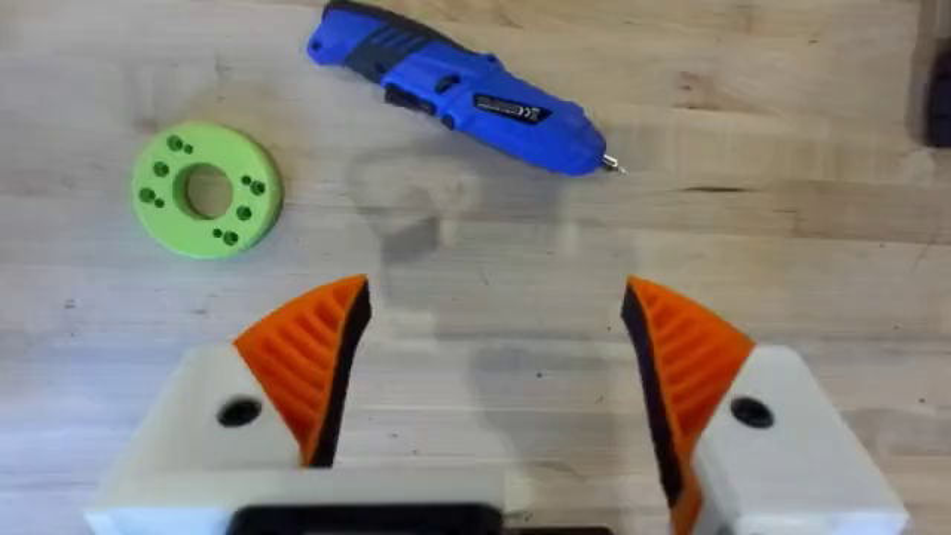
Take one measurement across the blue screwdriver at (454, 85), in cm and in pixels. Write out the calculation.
Real span ≈ 20.3 cm
Opposite edges: (319, 24), (605, 153)
Span in pixels = √((605 − 319)² + (153 − 24)²) = 314 px
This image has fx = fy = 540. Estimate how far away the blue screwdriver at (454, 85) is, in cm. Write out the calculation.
Depth = focal length × real span ÷ span in pixels = 540 × 20.3 ÷ 314 = 34.9 cm
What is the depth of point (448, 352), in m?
0.417
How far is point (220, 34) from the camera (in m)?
0.367
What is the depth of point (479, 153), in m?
0.399
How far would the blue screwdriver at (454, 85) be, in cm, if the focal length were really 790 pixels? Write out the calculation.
Depth = focal length × real span ÷ span in pixels = 790 × 20.3 ÷ 314 = 51.1 cm
